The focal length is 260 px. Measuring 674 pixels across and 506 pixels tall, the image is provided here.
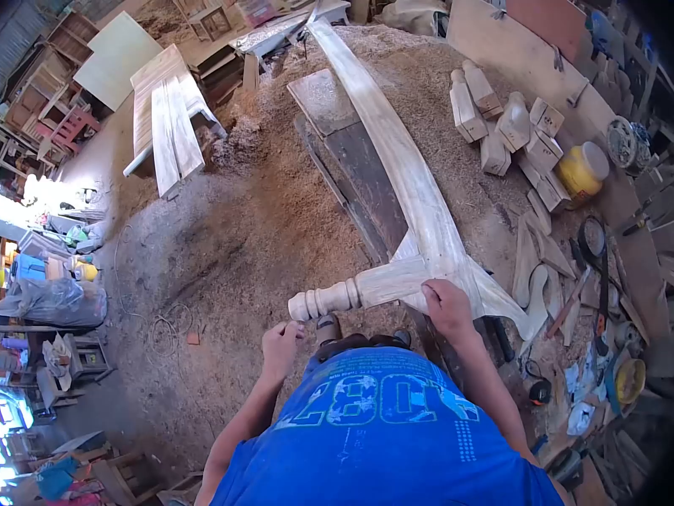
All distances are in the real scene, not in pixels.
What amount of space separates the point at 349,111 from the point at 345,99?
2.41 inches

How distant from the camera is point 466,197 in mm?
665

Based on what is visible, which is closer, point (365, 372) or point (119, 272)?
point (365, 372)

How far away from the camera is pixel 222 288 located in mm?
1417

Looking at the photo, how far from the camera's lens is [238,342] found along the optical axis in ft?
4.491

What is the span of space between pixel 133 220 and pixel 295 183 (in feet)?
4.698

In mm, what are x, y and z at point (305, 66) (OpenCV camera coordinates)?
(-169, -1138, 1272)

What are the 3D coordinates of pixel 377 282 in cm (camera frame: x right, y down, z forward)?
(8.9, 6.4, 56.3)

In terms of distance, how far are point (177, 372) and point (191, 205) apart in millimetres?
1173

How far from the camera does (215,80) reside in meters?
1.731

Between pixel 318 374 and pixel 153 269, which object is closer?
pixel 318 374

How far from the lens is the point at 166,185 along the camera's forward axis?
2.712ft

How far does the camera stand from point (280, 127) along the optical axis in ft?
4.924

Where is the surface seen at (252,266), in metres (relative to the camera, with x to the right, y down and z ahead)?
(-0.487, 0.077, 1.437)

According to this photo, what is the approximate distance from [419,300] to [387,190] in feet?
1.028

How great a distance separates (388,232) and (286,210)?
38.51 inches

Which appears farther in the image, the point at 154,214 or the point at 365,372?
the point at 154,214

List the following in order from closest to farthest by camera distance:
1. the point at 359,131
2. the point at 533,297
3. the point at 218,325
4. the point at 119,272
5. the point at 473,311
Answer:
the point at 473,311, the point at 533,297, the point at 359,131, the point at 218,325, the point at 119,272

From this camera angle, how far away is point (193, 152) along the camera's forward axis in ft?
2.808

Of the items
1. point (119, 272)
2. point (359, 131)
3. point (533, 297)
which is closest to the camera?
point (533, 297)

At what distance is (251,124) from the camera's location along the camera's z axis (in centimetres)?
148.1

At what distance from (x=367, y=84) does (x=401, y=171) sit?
390 millimetres

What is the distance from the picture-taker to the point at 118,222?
1663mm
